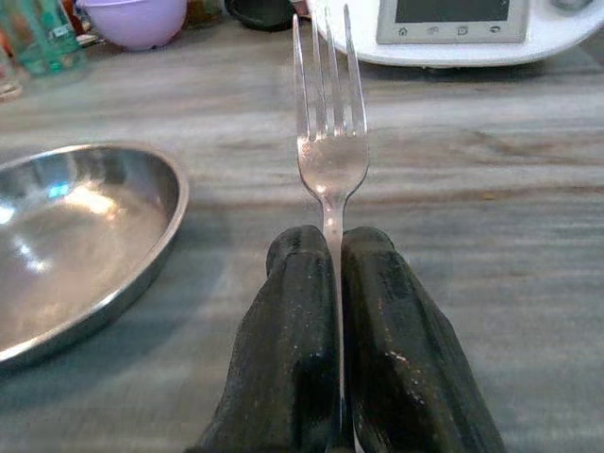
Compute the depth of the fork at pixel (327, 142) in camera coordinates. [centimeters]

12.9 cm.

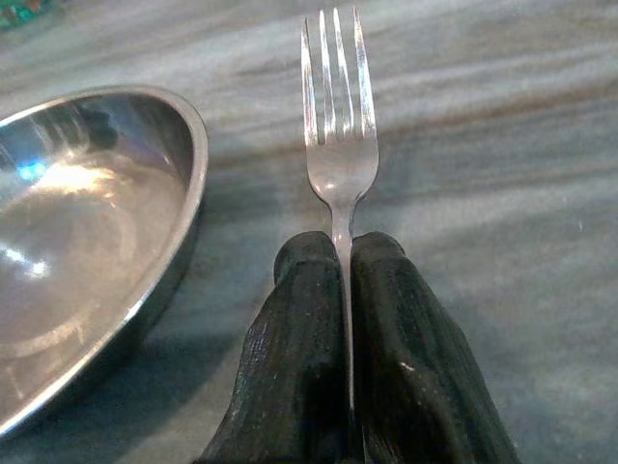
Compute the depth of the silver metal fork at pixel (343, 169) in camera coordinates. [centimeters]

13.3 cm.

